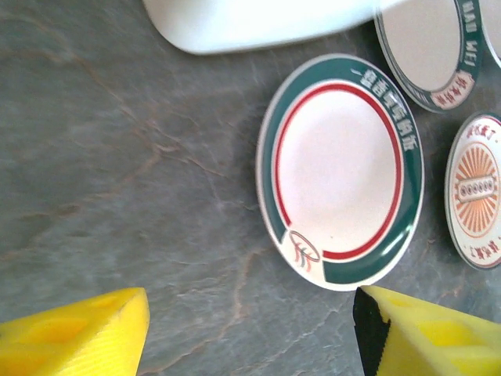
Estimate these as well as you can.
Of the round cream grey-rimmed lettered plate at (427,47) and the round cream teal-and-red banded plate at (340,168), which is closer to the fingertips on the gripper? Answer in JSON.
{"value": "round cream teal-and-red banded plate"}
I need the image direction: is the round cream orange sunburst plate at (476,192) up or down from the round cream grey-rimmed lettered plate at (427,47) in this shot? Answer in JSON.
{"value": "down"}
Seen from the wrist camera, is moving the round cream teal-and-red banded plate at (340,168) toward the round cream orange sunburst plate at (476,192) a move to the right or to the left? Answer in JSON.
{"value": "right"}
